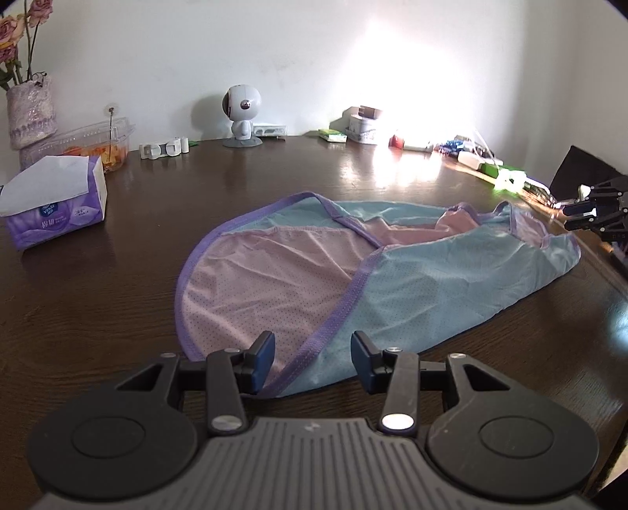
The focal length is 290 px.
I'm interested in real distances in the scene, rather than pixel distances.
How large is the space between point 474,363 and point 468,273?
0.638ft

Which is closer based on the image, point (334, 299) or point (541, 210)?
point (334, 299)

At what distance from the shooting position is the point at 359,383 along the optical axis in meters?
0.170

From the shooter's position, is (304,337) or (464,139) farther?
(464,139)

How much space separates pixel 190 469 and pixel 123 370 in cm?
15.1

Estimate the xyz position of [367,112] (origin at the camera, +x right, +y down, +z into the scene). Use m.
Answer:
(0.134, -0.383, 0.653)

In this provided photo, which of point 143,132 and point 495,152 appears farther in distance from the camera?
point 495,152

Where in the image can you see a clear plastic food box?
(92, 143)

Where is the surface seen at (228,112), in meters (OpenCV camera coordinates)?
(-0.169, -0.309, 0.513)

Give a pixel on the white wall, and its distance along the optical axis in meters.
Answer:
[275,51], 0.534 meters

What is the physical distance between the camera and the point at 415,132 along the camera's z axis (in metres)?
0.717

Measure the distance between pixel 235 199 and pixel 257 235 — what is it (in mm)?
95

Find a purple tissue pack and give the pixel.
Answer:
(55, 204)

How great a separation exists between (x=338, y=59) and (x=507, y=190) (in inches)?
19.85

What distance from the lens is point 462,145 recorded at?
68.5 cm

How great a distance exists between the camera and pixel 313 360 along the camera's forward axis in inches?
7.00

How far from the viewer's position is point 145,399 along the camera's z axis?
6.2 cm

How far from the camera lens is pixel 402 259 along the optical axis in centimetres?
26.1

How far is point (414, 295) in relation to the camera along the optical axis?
0.226 meters

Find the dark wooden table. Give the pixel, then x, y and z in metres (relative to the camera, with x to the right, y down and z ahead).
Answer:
[98, 298], at (-0.179, 0.026, 0.197)

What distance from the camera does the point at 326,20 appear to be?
51.2 centimetres
